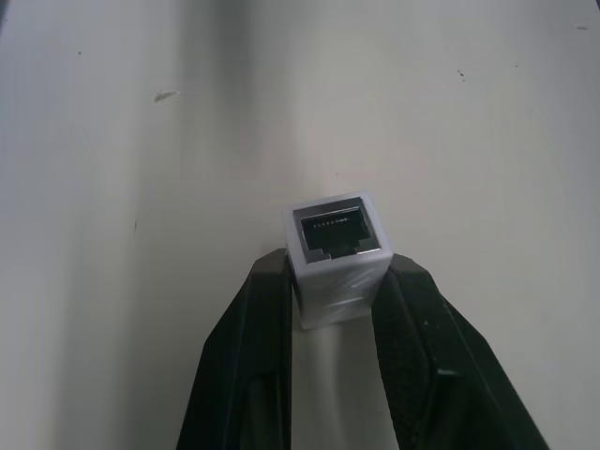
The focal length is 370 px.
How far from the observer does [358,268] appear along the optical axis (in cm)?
7.9

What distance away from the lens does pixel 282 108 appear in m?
0.131

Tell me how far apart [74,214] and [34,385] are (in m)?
0.049

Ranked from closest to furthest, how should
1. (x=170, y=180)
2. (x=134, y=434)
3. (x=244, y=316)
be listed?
1. (x=244, y=316)
2. (x=134, y=434)
3. (x=170, y=180)

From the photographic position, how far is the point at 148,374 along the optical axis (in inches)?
3.87

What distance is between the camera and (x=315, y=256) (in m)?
0.078

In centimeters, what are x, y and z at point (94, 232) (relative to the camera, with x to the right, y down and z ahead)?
(-6.3, 0.2, 11.2)

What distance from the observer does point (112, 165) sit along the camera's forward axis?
4.77 inches

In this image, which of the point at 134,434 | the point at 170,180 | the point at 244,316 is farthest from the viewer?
the point at 170,180

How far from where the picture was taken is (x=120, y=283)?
4.22 inches

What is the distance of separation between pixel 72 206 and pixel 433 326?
0.110m

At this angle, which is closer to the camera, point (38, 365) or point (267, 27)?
point (38, 365)

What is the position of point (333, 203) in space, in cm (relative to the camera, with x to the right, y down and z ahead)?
(0.7, -0.5, 8.0)

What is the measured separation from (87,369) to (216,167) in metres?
0.069

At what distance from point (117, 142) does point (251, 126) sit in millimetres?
46

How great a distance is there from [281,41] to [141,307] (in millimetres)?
108

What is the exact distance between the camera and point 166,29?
0.464ft

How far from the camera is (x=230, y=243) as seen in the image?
0.112 meters

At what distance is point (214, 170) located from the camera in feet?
0.399

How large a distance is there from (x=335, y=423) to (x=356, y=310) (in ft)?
0.095

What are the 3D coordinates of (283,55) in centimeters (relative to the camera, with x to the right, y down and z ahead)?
(-0.6, -6.4, 13.9)

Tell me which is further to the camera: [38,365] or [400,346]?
[38,365]

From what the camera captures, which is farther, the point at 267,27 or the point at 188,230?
the point at 267,27
